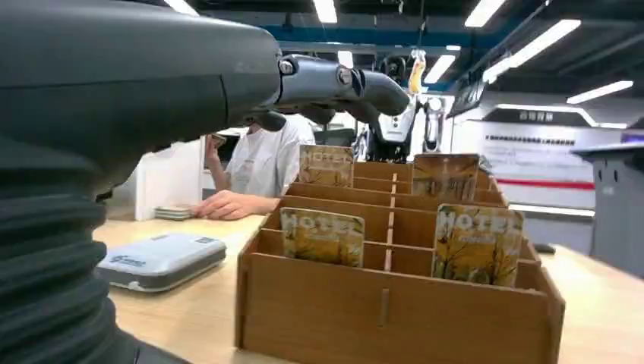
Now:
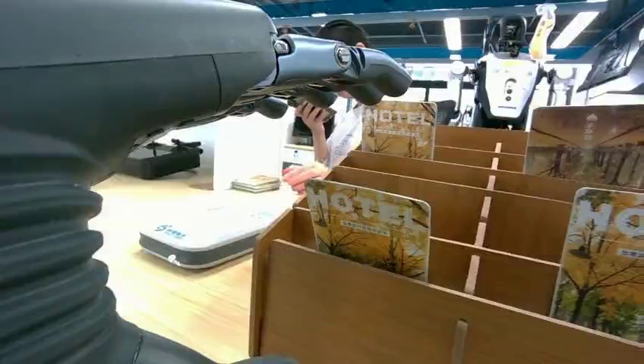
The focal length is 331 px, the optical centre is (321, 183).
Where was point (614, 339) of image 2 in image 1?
[462, 284]
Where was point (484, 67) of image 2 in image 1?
hidden
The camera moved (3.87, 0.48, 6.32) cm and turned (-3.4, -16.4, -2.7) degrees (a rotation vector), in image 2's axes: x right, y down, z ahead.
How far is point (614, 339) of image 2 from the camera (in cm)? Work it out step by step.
Match in image 1: (462, 284)
Lens distortion: small
Corrected for the turn = (462, 284) rotated by (3.4, 16.4, 2.7) degrees = (583, 289)
Parallax in y = 289 − 339 = -50 px
Pixels from centre = 289 − 183 = 106 px
Depth = (focal length × move down − pixels from centre × move ahead) / parallax = (331 × 0.48 − 106 × 6.32) / (-50) = (158.88 − 669.92) / (-50) = -511.04 / (-50) = 10.2 cm
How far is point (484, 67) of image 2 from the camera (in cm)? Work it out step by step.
Match in image 1: hidden, so can't triangulate
Estimated depth ≈ 146.6 cm
